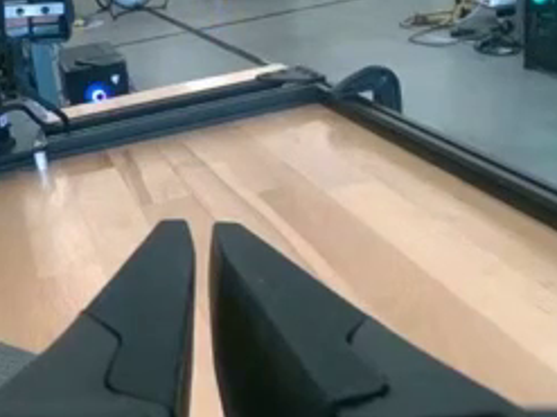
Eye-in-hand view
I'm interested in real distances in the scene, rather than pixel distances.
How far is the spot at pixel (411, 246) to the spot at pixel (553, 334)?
It's about 4.6 in.
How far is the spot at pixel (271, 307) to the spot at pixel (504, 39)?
It's about 143.7 in.
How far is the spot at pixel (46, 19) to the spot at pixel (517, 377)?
It's about 17.2 in.
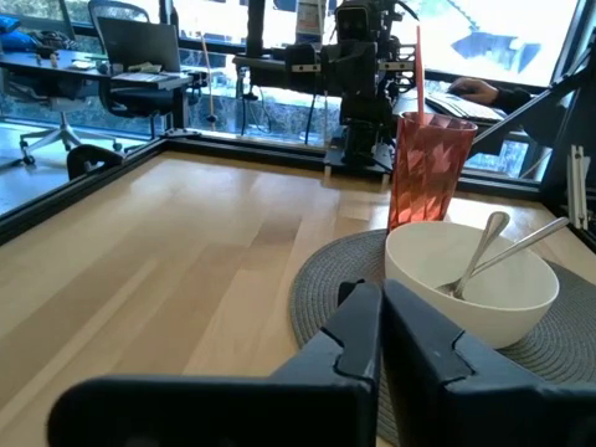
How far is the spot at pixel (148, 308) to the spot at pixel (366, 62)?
It's about 17.1 in.
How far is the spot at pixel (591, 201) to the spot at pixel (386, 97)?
It's about 16.8 in.
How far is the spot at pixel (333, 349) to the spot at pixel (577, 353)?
It's about 15.0 in.
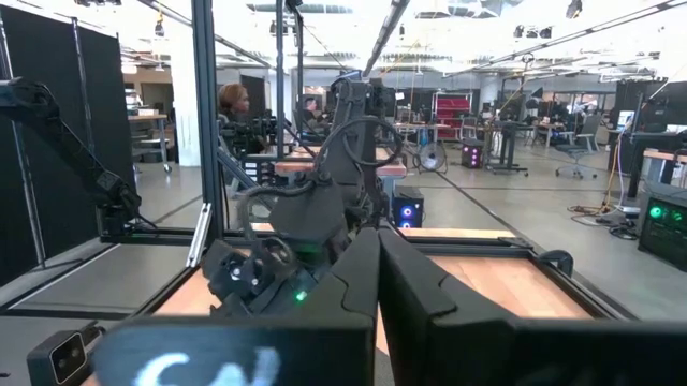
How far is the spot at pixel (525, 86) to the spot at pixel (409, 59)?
It's about 63.1 in.
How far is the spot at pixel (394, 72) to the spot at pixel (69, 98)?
It's about 139.5 in.
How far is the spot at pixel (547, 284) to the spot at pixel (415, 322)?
It's about 29.1 in.
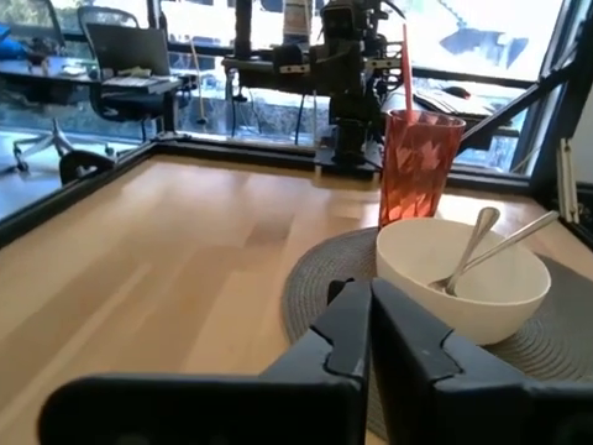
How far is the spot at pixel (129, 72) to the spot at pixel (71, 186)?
It's about 64.5 in.
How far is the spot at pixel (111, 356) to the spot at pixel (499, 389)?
It's about 12.7 in.
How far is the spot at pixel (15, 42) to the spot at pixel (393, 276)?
It's about 106.1 in.
